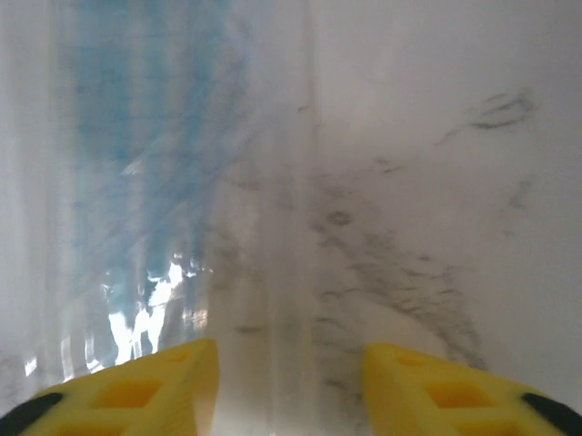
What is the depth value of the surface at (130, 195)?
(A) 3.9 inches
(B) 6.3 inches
(A) 3.9 inches
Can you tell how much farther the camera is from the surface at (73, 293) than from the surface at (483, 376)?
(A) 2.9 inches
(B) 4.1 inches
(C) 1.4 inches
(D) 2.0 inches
(C) 1.4 inches
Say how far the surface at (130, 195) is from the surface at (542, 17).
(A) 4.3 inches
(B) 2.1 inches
(A) 4.3 inches
